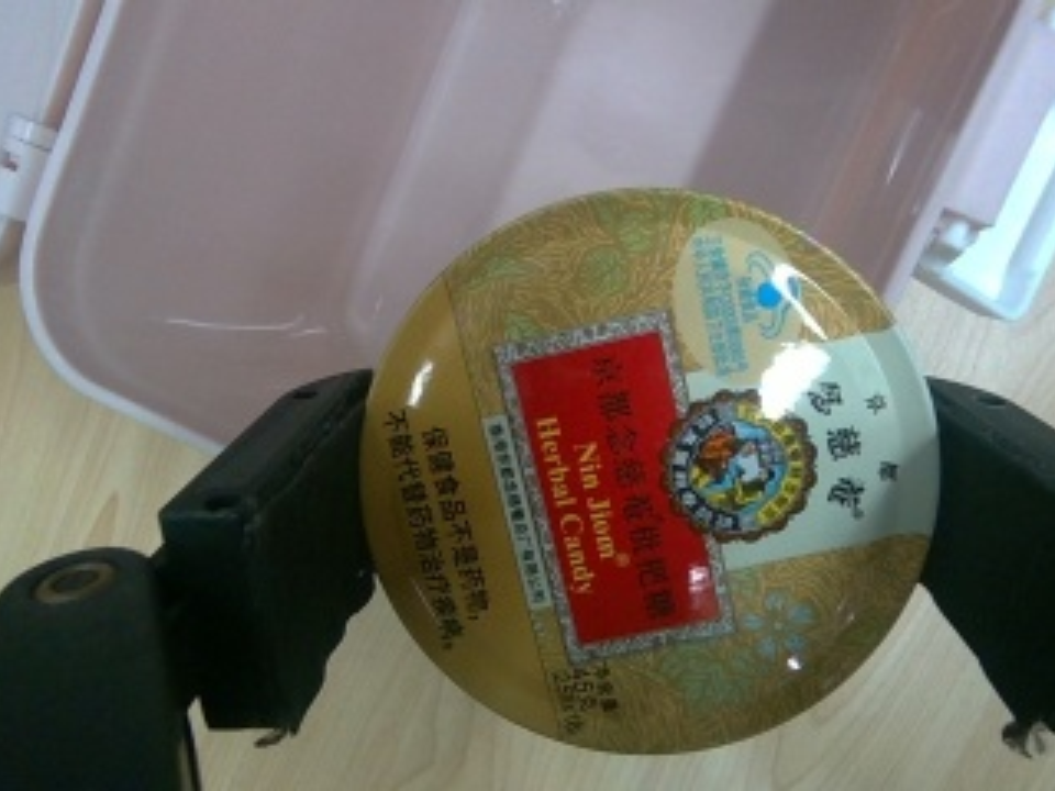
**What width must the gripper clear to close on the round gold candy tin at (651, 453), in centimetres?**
The round gold candy tin at (651, 453): about 6.9 centimetres.

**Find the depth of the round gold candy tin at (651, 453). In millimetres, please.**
It's about 84 millimetres away.

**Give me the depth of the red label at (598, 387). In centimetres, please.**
It's about 8.3 centimetres away.

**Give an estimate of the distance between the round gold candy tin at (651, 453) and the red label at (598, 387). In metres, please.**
Roughly 0.010 metres.

